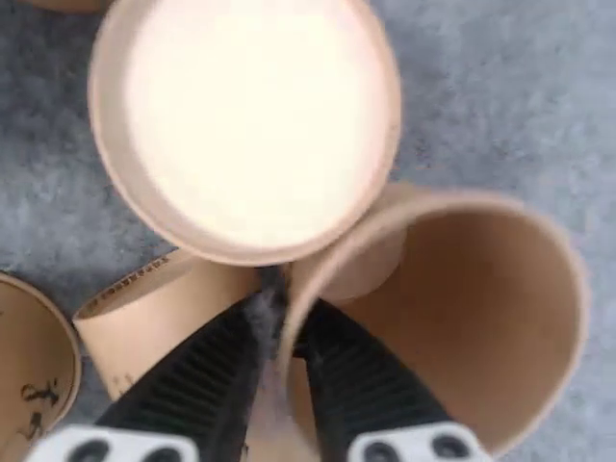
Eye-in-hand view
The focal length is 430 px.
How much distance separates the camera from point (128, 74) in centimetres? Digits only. 8.3
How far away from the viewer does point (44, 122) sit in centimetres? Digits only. 14.1
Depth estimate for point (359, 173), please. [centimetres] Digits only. 10.0
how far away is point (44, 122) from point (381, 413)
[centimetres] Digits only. 13.6
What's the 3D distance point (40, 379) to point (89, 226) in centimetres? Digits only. 5.1
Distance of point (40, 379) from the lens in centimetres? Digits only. 13.3
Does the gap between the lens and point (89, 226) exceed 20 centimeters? Nope.
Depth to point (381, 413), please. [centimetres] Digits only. 8.7
